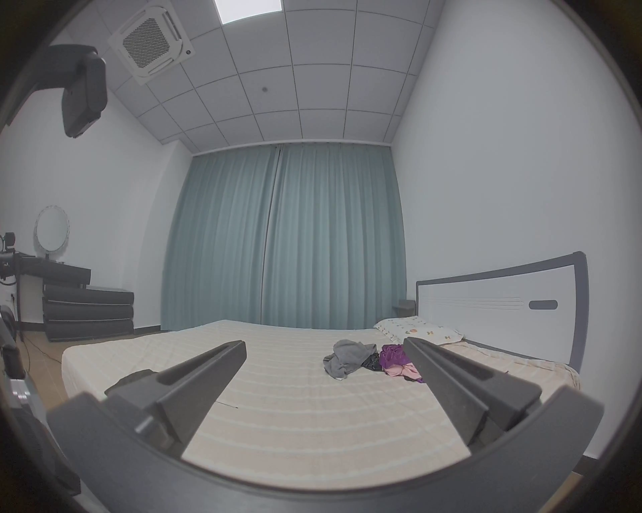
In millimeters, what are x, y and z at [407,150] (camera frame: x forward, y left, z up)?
(1764, -1055, 1290)

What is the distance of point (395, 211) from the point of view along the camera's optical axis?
2103 mm

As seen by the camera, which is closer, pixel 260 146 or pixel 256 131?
pixel 256 131

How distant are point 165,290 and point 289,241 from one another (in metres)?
1.99

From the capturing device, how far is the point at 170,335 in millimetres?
835

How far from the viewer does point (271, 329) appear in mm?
1421

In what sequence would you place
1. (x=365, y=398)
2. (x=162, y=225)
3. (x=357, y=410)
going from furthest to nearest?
(x=162, y=225) → (x=365, y=398) → (x=357, y=410)

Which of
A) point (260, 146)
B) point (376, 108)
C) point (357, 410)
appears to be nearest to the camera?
point (357, 410)

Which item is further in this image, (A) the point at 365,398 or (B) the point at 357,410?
(A) the point at 365,398

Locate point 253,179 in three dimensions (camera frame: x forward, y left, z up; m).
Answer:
(2.232, 0.950, 1.094)

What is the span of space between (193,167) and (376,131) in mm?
2987

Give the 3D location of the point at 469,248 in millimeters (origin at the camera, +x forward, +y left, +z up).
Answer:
(935, -990, 56)

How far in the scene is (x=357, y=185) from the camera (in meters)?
2.18

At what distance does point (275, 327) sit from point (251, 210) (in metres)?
1.47

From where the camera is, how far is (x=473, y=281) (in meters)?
0.86

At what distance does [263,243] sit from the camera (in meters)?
2.05

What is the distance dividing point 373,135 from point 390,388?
111.68 inches

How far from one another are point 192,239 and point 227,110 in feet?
5.92

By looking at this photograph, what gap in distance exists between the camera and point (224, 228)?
6.886 feet

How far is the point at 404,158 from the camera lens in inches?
73.94

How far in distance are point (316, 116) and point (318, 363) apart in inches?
102.63

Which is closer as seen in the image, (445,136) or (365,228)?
(445,136)

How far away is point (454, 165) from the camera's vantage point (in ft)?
3.32
